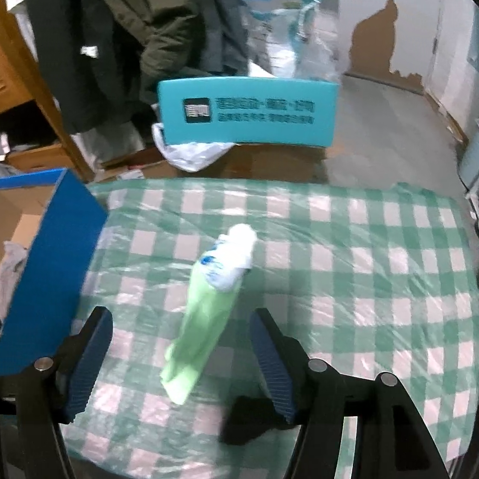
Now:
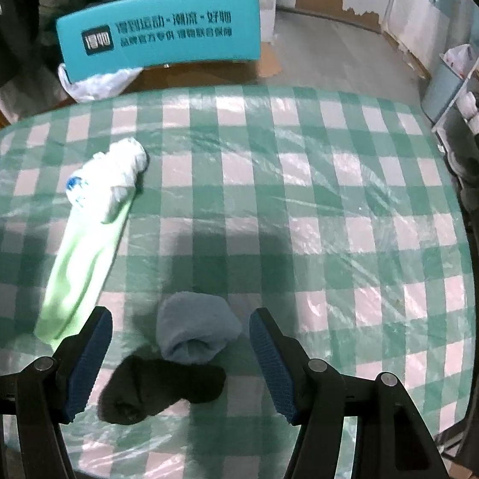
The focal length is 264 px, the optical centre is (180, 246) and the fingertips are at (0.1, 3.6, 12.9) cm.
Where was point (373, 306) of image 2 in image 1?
[405, 364]
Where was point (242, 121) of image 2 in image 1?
[328, 218]
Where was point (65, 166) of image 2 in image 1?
[181, 235]
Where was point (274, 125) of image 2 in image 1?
[350, 223]
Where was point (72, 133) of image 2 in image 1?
[187, 205]
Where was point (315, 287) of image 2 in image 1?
[368, 350]
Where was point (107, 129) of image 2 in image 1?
[220, 209]
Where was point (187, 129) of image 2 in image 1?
[287, 221]
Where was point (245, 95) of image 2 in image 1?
[331, 195]
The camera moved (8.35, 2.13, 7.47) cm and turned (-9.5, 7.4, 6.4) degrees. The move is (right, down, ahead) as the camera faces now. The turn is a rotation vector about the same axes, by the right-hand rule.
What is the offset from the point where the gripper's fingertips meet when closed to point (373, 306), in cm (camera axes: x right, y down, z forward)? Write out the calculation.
In image 1: (405, 364)
Lens distortion: too large to triangulate
Depth ≈ 19.0 cm
Right of the camera ≈ 17.6 cm
Down from the camera ≈ 5.5 cm
Offset = (right, down, depth) − fingertips = (17.6, 5.5, 19.0) − (0.1, 3.6, 12.9) = (17.5, 1.9, 6.1) cm
Between the fingers? no
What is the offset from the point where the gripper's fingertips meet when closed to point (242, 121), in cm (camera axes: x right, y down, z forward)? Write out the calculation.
In image 1: (328, 218)
Lens distortion: too large to triangulate
Depth ≈ 25.3 cm
Right of the camera ≈ 6.6 cm
Down from the camera ≈ -13.2 cm
Offset = (right, down, depth) − fingertips = (6.6, -13.2, 25.3) − (0.1, 3.6, 12.9) = (6.5, -16.8, 12.4) cm
Between the fingers? no
